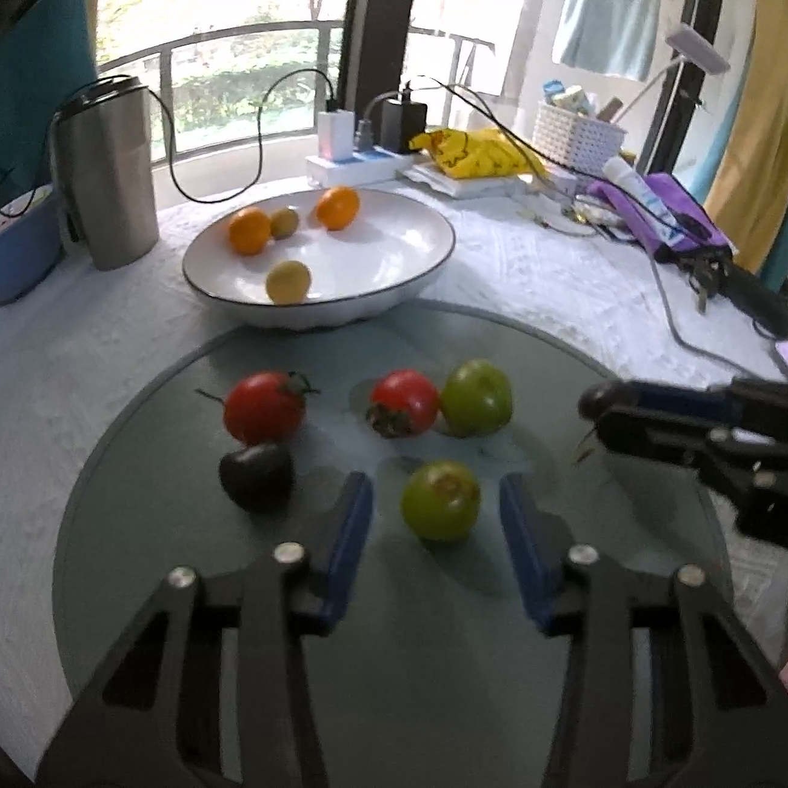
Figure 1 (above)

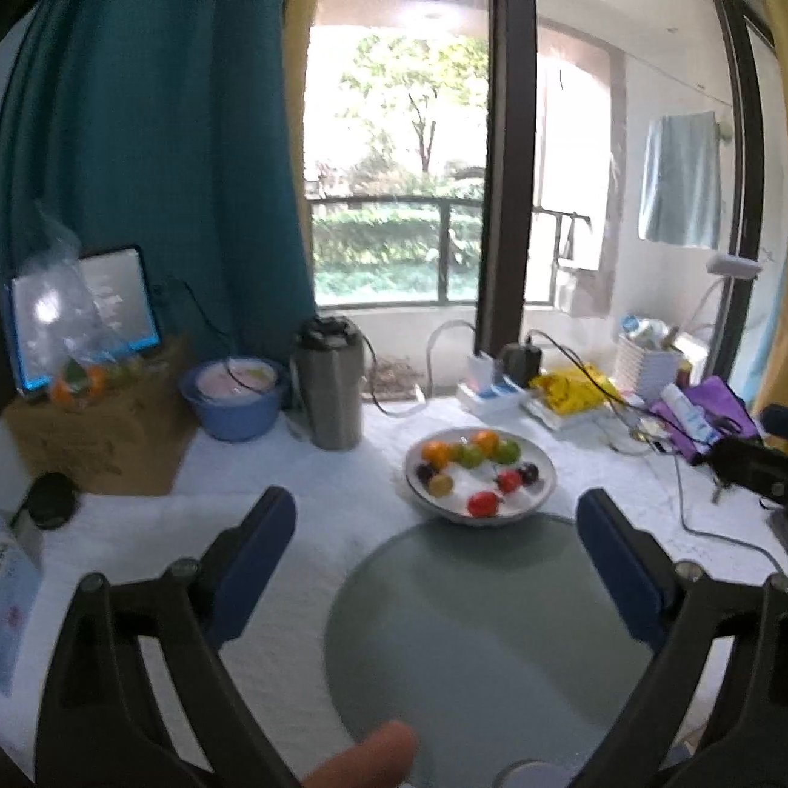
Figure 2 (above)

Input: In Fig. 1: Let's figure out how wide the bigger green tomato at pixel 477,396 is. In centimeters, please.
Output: 3.0 cm or so.
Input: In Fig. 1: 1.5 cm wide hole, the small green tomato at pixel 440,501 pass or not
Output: No.
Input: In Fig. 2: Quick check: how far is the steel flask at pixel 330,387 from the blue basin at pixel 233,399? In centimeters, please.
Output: Approximately 13.4 cm.
